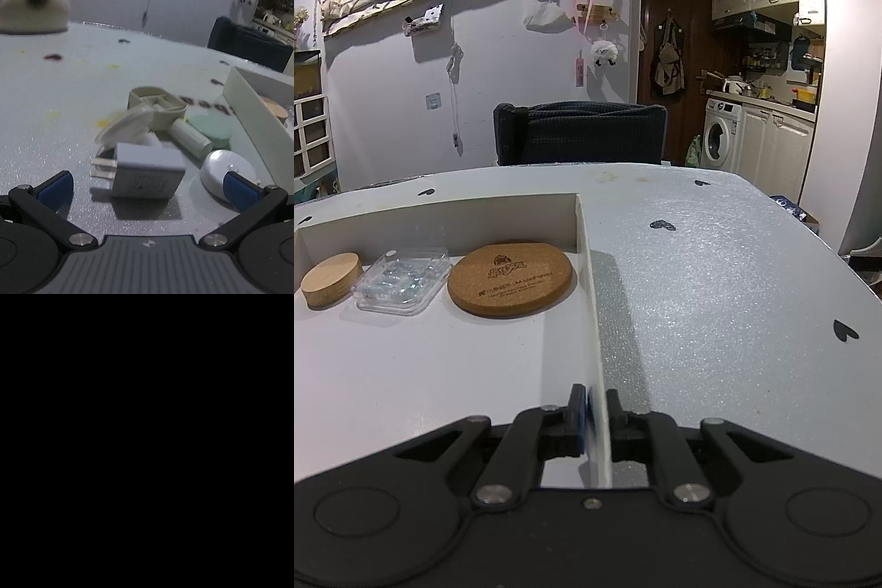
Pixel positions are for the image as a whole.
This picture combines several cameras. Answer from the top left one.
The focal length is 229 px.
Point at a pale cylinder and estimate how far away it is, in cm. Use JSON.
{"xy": [190, 139], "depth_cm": 20.9}
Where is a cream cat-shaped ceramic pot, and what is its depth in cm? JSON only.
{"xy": [31, 11], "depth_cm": 38.1}
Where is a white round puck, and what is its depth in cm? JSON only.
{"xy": [222, 165], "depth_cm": 18.7}
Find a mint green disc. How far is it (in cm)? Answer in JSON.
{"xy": [212, 127], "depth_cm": 23.7}
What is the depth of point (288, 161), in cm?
18.4
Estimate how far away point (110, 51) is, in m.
0.407
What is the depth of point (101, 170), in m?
0.169
